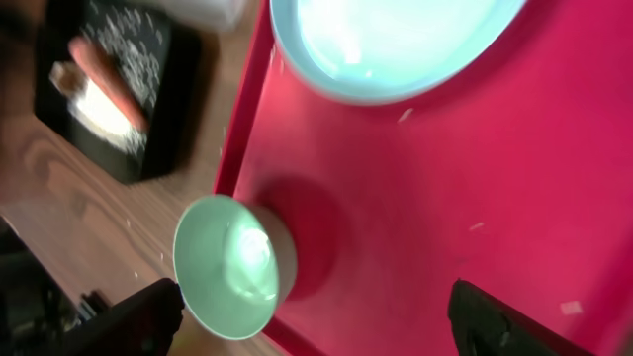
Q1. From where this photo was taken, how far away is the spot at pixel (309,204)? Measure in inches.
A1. Roughly 11 inches.

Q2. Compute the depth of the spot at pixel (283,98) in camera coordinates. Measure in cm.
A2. The depth is 28 centimeters.

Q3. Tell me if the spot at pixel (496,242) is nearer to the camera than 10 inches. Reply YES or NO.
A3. YES.

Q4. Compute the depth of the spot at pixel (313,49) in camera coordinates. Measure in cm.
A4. Roughly 26 centimeters.

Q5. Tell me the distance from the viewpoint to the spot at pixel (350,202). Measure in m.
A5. 0.25 meters or so.

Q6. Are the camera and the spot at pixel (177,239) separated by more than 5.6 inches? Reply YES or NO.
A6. YES.

